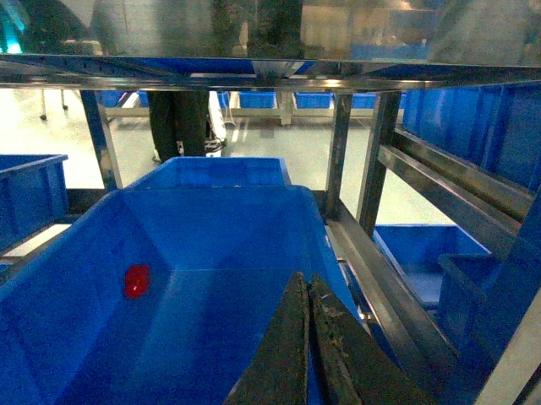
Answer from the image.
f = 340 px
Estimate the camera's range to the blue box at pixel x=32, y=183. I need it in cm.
87.9 cm
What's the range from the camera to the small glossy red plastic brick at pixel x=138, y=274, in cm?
56.1 cm
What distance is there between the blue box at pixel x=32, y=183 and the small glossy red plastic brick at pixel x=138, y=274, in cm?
54.1 cm
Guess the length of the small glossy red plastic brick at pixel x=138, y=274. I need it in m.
0.054 m
